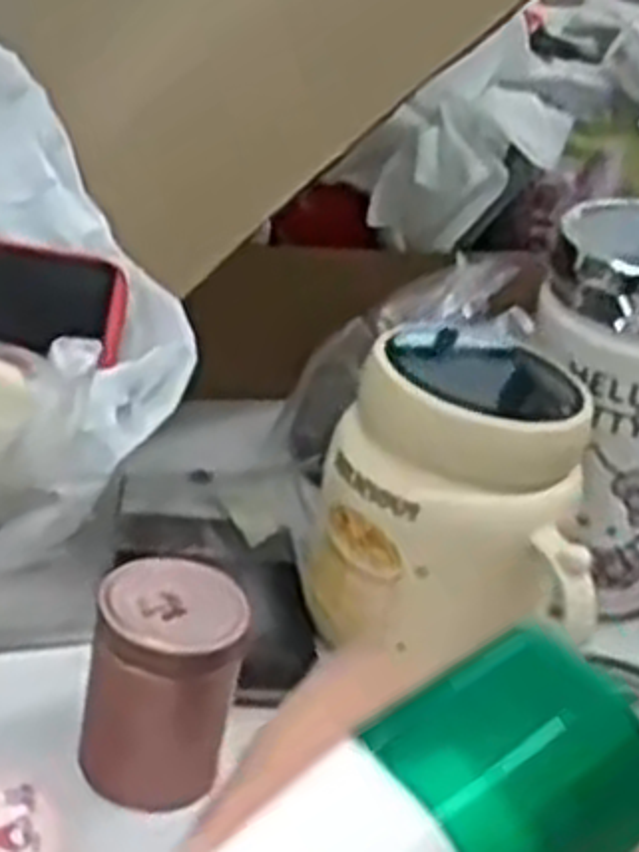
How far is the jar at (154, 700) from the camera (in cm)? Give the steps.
Edges: (179, 557), (149, 812)
True size ≈ 7.9 cm
Size in pixels = √((179 - 149)² + (812 - 557)²) = 257 px
Focal length ≈ 1510 px
Distance = focal length · true size / size in pixels = 1510 · 7.9 / 257 = 46.4 cm
